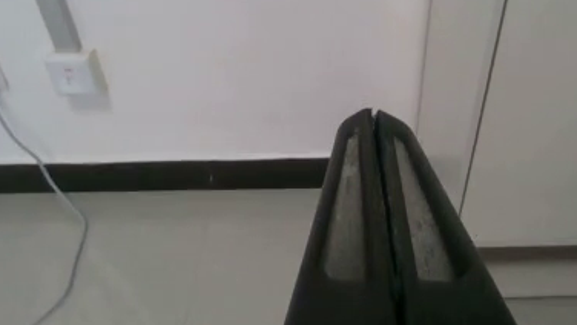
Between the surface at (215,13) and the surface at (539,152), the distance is 0.490 m.
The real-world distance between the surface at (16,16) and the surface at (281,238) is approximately 0.529 m.
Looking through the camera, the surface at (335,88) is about 0.823 m away.
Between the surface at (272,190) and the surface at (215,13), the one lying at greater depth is the surface at (272,190).
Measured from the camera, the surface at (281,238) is 0.869 m away.
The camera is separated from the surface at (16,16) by 0.764 m.
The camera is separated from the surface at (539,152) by 0.563 m.
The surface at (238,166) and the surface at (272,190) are 0.080 m apart.
